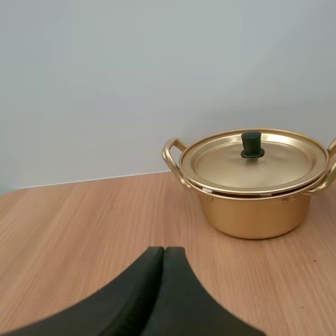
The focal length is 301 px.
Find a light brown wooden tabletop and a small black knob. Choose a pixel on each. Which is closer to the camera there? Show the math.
Light brown wooden tabletop: pixel (61, 231), depth ≈ 38.7 cm
Small black knob: pixel (252, 145), depth ≈ 33.1 cm
Comparison: 33.1 < 38.7
Closer to the camera: small black knob
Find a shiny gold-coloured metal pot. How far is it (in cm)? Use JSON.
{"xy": [254, 215], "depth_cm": 30.2}
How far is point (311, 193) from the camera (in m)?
0.304
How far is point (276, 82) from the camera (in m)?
0.436
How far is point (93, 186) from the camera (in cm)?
48.6
